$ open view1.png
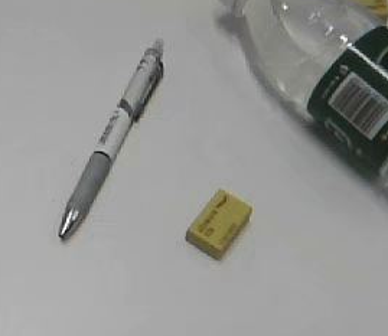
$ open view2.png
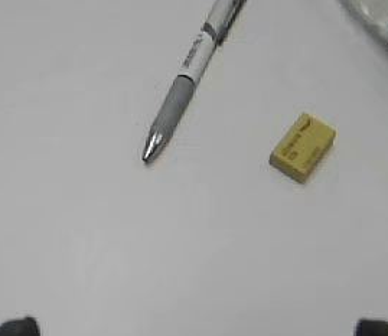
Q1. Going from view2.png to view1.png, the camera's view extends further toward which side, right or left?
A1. right

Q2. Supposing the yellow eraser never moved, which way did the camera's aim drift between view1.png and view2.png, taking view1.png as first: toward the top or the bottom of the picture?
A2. the bottom

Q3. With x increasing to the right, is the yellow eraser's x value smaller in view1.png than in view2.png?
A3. yes

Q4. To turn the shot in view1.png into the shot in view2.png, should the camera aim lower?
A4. yes

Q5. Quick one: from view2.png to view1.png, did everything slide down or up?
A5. down

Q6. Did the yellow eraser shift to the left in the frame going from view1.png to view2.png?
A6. no

